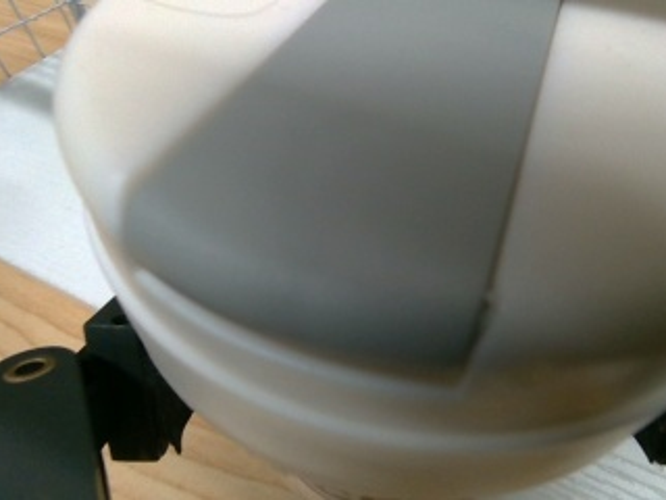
Query: How much distance separates the camera from the spot at (65,215)? Round it. Answer in a sentence.
Result: The camera is separated from the spot at (65,215) by 8 inches.
Query: If you measured from the camera, would the spot at (175,465) or the spot at (67,369) be closer? Answer in a sentence.
Result: Of the spot at (175,465) and the spot at (67,369), the shallower in depth is the spot at (67,369).
Query: Compare the depth of the spot at (59,384) and the spot at (80,301). Which is farther? Answer in a sentence.
Result: Comparing the spot at (59,384) with the spot at (80,301), the object at greater depth is the spot at (80,301).
Query: The spot at (140,386) vs the spot at (5,159): is the first one nearer the camera?
Result: yes
Query: Find the real distance, not the image one, between the spot at (80,301) and the spot at (65,215). Round it. Answer in a sentence.
Result: The distance of the spot at (80,301) from the spot at (65,215) is about 2 inches.
